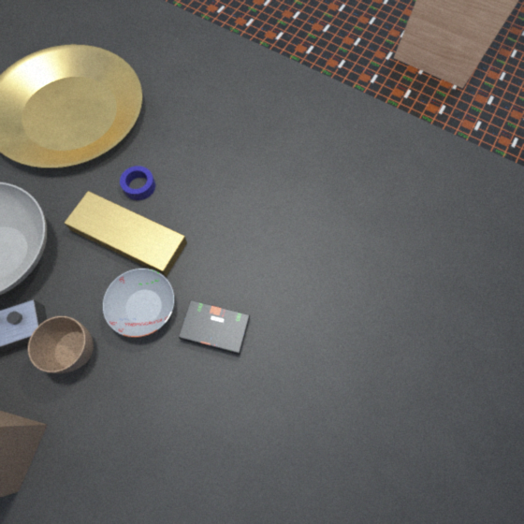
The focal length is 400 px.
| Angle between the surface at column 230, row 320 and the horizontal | 0 degrees |
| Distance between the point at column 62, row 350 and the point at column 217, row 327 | 7.9 inches |
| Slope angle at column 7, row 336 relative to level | 0 degrees |
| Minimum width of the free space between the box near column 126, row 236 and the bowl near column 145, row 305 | 0.3 inches |
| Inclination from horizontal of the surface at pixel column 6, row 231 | 2 degrees |
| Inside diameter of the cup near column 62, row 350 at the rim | 2.5 inches |
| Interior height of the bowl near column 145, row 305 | 1.0 inches |
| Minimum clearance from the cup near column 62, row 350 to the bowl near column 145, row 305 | 1.0 inches |
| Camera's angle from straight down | 21 degrees |
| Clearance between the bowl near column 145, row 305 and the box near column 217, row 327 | 0.8 inches |
